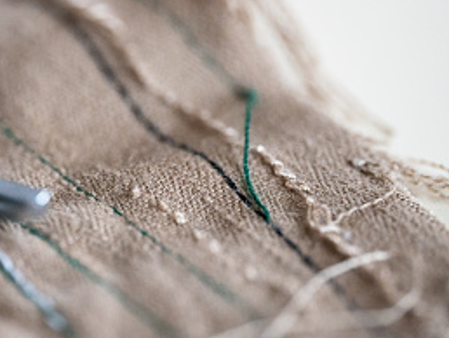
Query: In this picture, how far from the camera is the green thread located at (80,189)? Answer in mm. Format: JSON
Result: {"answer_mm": 140}
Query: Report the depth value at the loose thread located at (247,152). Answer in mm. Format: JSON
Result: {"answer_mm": 142}
